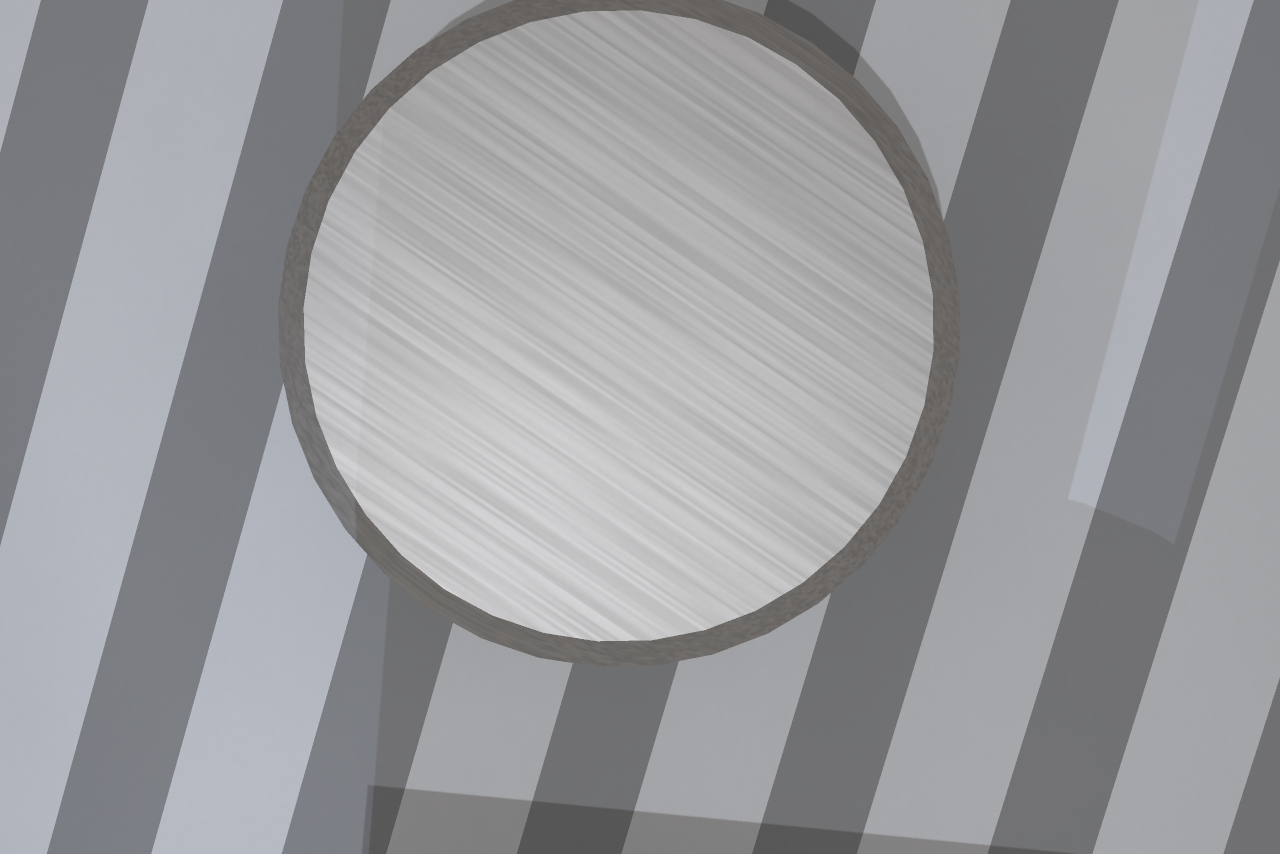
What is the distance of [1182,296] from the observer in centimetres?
23.2

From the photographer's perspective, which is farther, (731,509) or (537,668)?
(537,668)

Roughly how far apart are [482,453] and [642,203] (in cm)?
3.6

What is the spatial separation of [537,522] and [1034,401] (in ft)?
0.258

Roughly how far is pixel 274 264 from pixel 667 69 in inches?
2.73

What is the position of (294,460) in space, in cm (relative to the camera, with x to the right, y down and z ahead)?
(-5.0, 0.5, 23.4)

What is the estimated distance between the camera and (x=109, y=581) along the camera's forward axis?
235 mm

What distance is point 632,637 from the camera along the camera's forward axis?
7.87 inches

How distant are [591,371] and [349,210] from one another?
0.035 metres

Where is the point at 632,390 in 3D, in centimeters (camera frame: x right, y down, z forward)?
(-0.1, -0.4, 19.8)

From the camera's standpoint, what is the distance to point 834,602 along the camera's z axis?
0.771 feet

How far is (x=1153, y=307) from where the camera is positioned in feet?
0.762

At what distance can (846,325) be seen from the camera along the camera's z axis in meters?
0.198

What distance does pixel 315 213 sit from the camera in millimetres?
198

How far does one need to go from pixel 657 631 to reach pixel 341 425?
4.6cm

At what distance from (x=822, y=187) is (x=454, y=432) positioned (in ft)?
0.177

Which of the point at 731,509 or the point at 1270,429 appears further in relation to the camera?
the point at 1270,429

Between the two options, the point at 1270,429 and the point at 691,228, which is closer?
the point at 691,228

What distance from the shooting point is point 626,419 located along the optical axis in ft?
0.651

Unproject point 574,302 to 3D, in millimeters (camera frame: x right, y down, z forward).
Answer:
(-8, -15, 198)

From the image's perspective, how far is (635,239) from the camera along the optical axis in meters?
0.197
